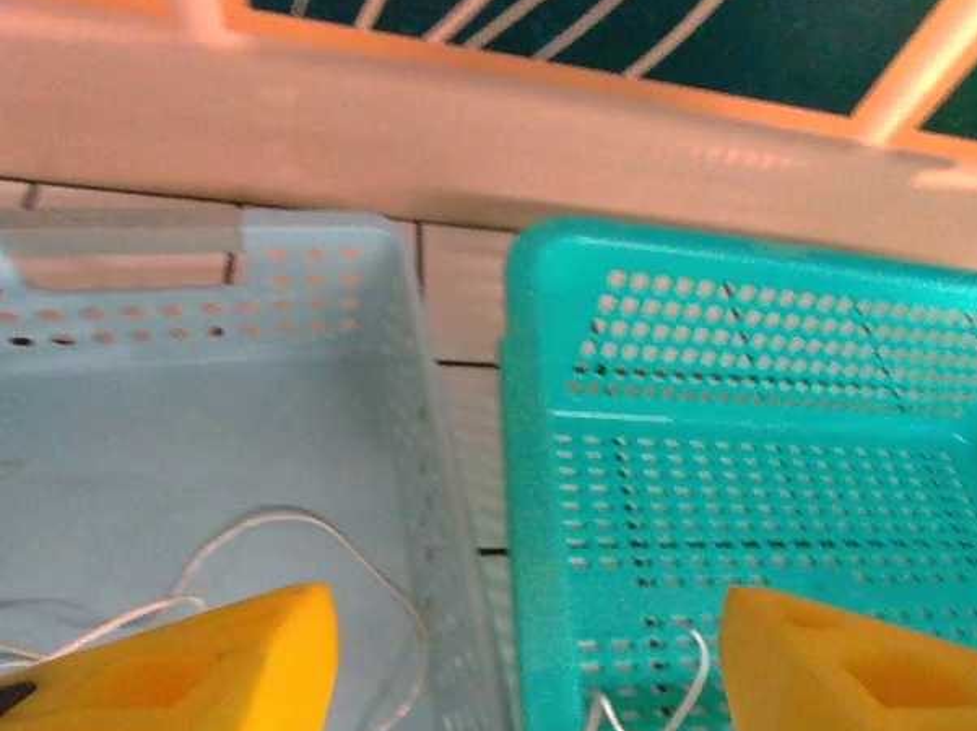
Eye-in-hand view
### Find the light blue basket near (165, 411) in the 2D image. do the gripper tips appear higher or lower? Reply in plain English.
The gripper tips are lower in the 2D image.

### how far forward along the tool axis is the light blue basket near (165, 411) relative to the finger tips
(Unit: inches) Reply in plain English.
The forward offset of the light blue basket near (165, 411) from the gripper's fingertips along the approach axis is 7.0 in.

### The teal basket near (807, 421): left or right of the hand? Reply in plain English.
Aligning the TCP with the teal basket near (807, 421) requires a shift to the right.

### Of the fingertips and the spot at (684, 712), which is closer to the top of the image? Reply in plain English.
The fingertips are closer to the top edge than the spot at (684, 712).

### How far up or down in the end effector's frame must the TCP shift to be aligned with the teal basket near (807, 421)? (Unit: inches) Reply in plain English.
For the arm to point straight at the teal basket near (807, 421), its up/down shift in the end effector's frame is 4.2 in down.

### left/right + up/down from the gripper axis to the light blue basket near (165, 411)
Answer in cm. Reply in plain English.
Aligning the claw with the light blue basket near (165, 411) in the gripper's own frame takes 15.8 cm left and 6.4 cm down.

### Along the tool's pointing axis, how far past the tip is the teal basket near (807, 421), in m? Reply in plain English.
Only counting the approach direction, the teal basket near (807, 421) is forward of the fingertip plane by 0.247 m.

